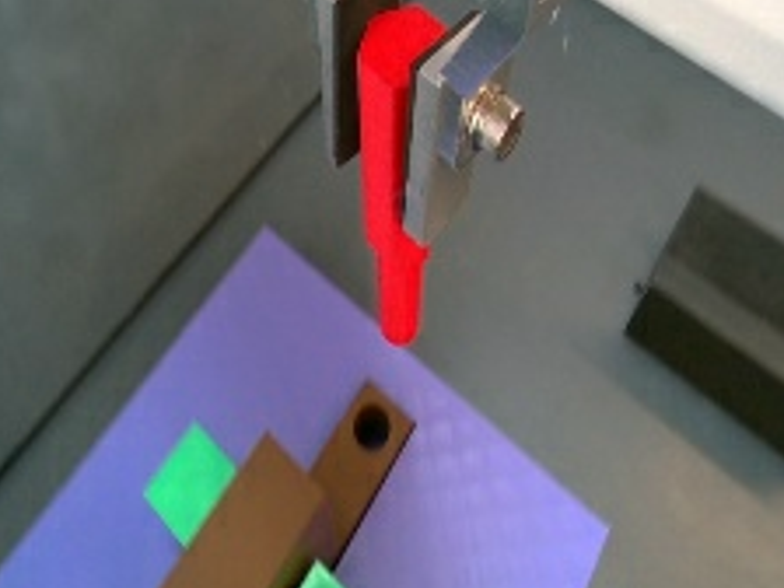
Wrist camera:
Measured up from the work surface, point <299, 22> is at 41 millimetres.
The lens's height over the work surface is 332 millimetres.
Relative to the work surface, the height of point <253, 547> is 134 millimetres.
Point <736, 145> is 0 millimetres above the work surface.
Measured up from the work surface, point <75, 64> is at 96 millimetres.
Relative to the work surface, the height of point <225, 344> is 54 millimetres.
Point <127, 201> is 41 millimetres above the work surface.
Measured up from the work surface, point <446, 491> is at 54 millimetres.
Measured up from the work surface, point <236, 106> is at 35 millimetres.
